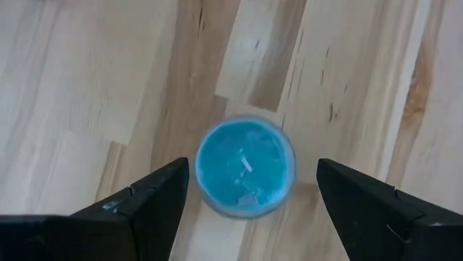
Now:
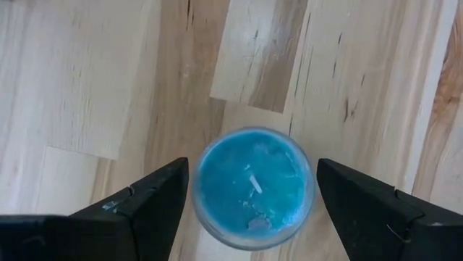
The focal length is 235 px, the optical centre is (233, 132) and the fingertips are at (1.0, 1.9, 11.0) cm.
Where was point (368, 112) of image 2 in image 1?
[350, 115]
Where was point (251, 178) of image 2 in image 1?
[243, 160]
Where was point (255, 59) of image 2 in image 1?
[255, 64]
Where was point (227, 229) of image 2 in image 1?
[220, 201]
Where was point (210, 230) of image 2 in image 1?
[206, 200]
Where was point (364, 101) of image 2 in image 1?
[347, 106]
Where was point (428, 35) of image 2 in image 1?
[400, 55]
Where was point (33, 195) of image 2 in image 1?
[47, 175]
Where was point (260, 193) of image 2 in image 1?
[250, 173]
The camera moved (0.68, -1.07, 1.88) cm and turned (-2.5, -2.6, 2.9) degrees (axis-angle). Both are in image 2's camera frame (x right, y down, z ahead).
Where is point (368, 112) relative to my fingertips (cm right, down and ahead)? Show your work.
Match in image 1: (350, 115)
Lens distortion: small
With the camera's turn undone = (350, 115) rotated by (2.5, 2.6, -2.9) degrees = (363, 98)
Shift in y = 98 − 112 = -14 px
Pixels from centre = 98 − 132 = -34 px
Depth = (focal length × move down − pixels from centre × move ahead) / shift = (235 × (-1.07) − (-34) × 1.88) / (-14) = (-251.45 − (-63.92)) / (-14) = -187.53 / (-14) = 13.4 cm
Right of the camera = (x − centre x) × depth / focal length = (368 − 233) × 13.4 / 235 = 7.7 cm
Down from the camera = (y − centre y) × depth / focal length = (112 − 132) × 13.4 / 235 = -1.1 cm
From the fingertips = (right, down, depth) − fingertips = (7.7, -1.1, 13.4) − (1.0, 1.9, 11.0) = (6.7, -3.0, 2.4) cm
Would the fingertips close on that exact spot? no
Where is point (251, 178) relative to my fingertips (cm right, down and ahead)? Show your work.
Match in image 1: (243, 160)
Lens distortion: small
With the camera's turn undone = (243, 160) rotated by (2.5, 2.6, -2.9) degrees = (255, 149)
Shift in y = 149 − 178 = -29 px
Pixels from centre = 149 − 132 = 17 px
Depth = (focal length × move down − pixels from centre × move ahead) / shift = (235 × (-1.07) − 17 × 1.88) / (-29) = (-251.45 − 31.96) / (-29) = -283.41 / (-29) = 9.8 cm
Right of the camera = (x − centre x) × depth / focal length = (251 − 233) × 9.8 / 235 = 0.8 cm
Down from the camera = (y − centre y) × depth / focal length = (178 − 132) × 9.8 / 235 = 1.9 cm
From the fingertips = (right, down, depth) − fingertips = (0.8, 1.9, 9.8) − (1.0, 1.9, 11.0) = (-0.2, 0.0, -1.2) cm
Would the fingertips close on that exact spot? yes
